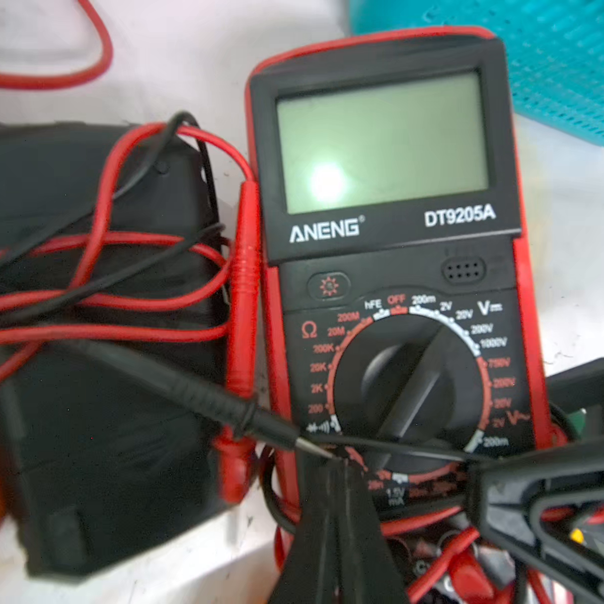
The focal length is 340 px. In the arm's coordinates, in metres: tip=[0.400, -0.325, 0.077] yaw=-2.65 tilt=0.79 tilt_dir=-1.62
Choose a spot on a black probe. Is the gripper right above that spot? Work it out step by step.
Black probe: pixel (204, 397)
Going straight down, the gripper lands at: (272, 440)
Gap right in the image ≈ -0.035 m
Gap up in the image ≈ 0.023 m
Image right, in the arm's axes = (cos(yaw), sin(yaw)) = (cos(-2.65), sin(-2.65)) = (-0.882, -0.472)
Image up, in the arm's axes = (-sin(yaw), cos(yaw)) = (0.472, -0.882)
Move = gap right · image right + gap up · image up = -0.035 · (-0.882, -0.472) + 0.023 · (0.472, -0.882) = (0.042, -0.004) m
New position = tip + move = (0.400, -0.325) + (0.042, -0.004) = (0.442, -0.329) m
Distance to move = √(0.042² + (-0.004)²) = 0.042 m
Lined up (within 0.02 m)? 0.042 ≥ 0.02, so no
